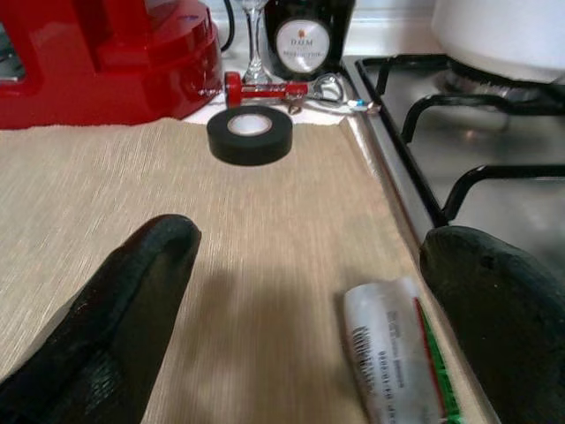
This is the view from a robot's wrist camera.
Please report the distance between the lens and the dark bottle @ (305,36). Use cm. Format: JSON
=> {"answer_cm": 34.1}
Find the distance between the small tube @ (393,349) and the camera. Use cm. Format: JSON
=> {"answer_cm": 13.7}
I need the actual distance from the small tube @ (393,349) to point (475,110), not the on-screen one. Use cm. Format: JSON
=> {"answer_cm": 25.4}
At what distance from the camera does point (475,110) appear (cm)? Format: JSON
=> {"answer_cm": 30.8}
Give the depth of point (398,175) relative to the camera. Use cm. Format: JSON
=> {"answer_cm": 24.4}
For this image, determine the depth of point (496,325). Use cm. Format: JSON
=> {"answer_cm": 7.2}
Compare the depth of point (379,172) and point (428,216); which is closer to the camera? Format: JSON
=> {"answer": "point (428,216)"}
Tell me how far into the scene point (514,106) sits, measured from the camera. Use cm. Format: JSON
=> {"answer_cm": 28.6}
